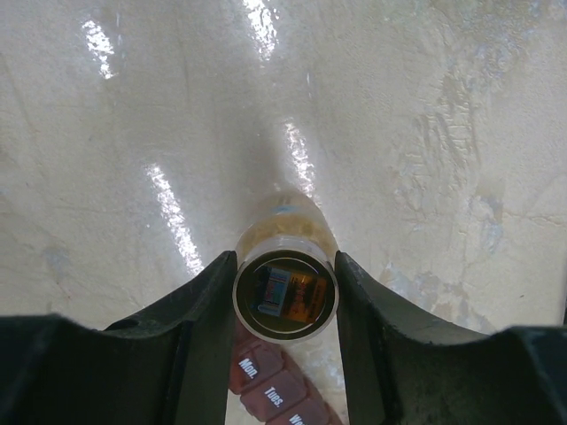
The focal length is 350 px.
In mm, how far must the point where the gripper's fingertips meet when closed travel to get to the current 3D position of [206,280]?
49

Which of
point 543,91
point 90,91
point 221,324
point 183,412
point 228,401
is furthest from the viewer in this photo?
point 228,401

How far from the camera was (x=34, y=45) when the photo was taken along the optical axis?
0.18m

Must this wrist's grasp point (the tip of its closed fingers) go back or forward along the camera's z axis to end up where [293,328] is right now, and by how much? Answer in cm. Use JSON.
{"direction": "back", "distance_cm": 1.9}

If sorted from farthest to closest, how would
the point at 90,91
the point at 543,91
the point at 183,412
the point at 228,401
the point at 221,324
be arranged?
the point at 228,401
the point at 543,91
the point at 90,91
the point at 221,324
the point at 183,412

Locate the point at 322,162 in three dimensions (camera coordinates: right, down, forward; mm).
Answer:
(19, -34, 214)

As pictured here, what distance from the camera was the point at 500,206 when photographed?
0.778ft

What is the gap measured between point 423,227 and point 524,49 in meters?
0.12

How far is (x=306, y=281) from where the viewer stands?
0.13m

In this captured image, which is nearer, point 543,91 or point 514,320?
point 543,91

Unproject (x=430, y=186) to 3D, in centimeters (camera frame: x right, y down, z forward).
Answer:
(9.1, -2.1, 22.7)

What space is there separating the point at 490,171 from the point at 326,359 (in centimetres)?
17.3

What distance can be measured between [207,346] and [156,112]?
5.97 inches

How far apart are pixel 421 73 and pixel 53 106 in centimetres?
21.0

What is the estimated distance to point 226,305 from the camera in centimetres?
11.3

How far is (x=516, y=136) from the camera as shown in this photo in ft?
0.74

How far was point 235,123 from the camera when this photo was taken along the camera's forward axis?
0.664 ft

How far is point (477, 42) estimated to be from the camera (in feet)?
0.68

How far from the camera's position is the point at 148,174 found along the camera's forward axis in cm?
20.4

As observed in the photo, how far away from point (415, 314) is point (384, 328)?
0.01 meters

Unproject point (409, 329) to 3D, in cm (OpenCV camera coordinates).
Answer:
(2.3, 2.2, 6.7)

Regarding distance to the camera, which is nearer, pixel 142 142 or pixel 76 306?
pixel 142 142

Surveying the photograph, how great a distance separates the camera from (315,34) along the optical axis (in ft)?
0.64

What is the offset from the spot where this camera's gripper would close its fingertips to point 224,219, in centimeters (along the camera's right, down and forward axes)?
(-3.9, -1.7, 6.7)

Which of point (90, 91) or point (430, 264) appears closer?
point (90, 91)

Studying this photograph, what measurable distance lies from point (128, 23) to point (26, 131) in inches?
3.23

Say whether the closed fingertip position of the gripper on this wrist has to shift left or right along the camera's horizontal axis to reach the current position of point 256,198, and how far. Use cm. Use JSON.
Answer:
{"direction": "left", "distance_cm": 2.0}
